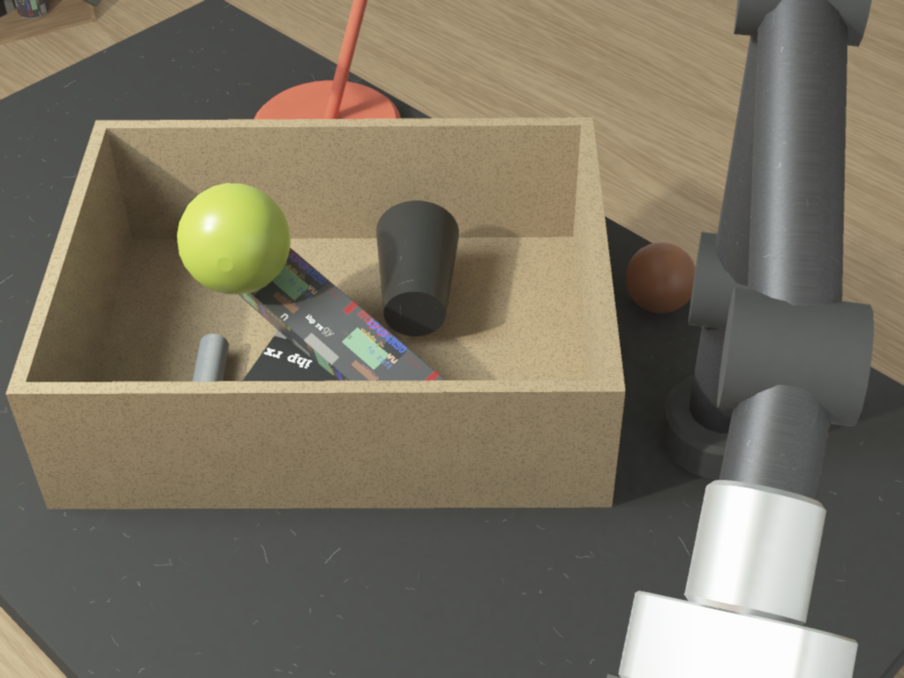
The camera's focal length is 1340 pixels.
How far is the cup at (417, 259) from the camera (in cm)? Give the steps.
Actual size ≈ 11.2 cm
Edges: (417, 200), (417, 335)
Size in the image = 335 - 200 = 135 px
Distance from the camera = focal length * actual size / size in the image = 1340 * 11.2 / 135 = 111.2 cm
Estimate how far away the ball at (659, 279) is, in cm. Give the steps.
Actual size ≈ 5.5 cm
Edges: (655, 311), (664, 242)
Size in the image = sqrt((664 - 655)^2 + (311 - 242)^2) = 70 px
Distance from the camera = focal length * actual size / size in the image = 1340 * 5.5 / 70 = 105.3 cm
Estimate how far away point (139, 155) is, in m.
1.09
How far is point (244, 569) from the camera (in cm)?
91.3
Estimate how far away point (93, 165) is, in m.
1.04
